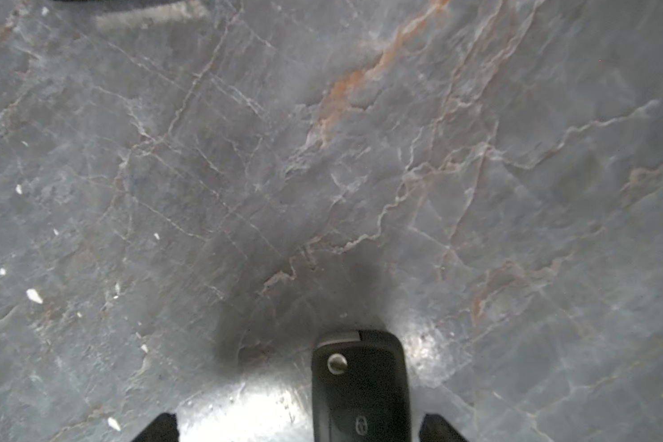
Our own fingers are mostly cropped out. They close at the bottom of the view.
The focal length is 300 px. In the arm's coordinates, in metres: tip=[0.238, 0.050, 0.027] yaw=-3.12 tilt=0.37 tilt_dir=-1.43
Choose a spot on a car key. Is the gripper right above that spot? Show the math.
Car key: pixel (363, 427)
Spot straight below the gripper: (306, 411)
Gap right in the picture ≈ 0.019 m
Gap up in the picture ≈ -0.003 m
Picture right, in the arm's axes = (cos(yaw), sin(yaw)) = (cos(-3.12), sin(-3.12)) = (-1.000, -0.022)
Picture up, in the arm's axes = (-sin(yaw), cos(yaw)) = (0.022, -1.000)
Move = gap right * picture right + gap up * picture up = 0.019 * (-1.000, -0.022) + (-0.003) * (0.022, -1.000) = (-0.019, 0.003) m
Goal = tip + move = (0.238, 0.050) + (-0.019, 0.003) = (0.219, 0.053) m
Distance to move = sqrt((-0.019)^2 + 0.003^2) = 0.019 m
Lined up (within 0.02 m)? 0.019 < 0.02, so yes
